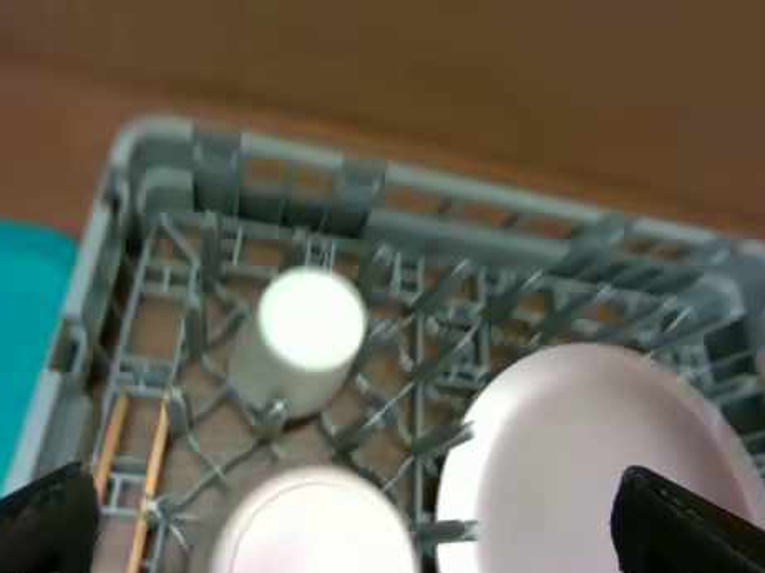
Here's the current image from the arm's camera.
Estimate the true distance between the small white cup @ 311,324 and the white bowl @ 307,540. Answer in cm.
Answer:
That's roughly 10.3cm.
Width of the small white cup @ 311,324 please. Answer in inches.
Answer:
Best guess: 2.3in.
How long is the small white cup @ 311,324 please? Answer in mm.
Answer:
Approximately 83mm.
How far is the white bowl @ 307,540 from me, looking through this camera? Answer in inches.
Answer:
Close to 9.9in.
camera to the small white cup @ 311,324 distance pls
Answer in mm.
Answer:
274mm, roughly.
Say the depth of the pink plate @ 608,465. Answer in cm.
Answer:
Roughly 27.1cm.
